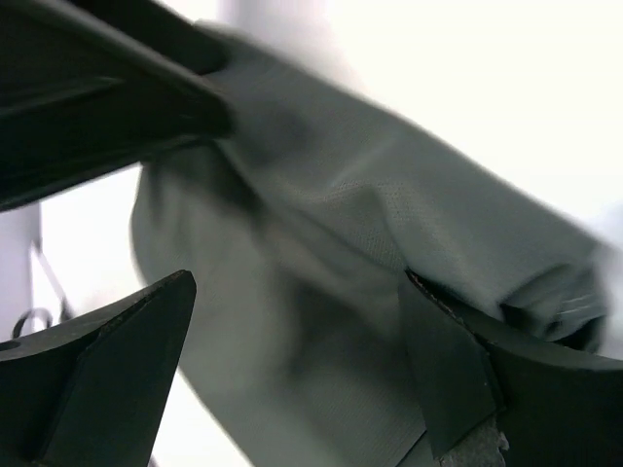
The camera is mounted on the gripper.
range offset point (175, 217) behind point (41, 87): 145 mm
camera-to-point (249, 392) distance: 210 mm
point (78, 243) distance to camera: 514 mm
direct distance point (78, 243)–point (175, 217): 355 mm
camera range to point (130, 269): 394 mm
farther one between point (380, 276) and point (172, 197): point (172, 197)
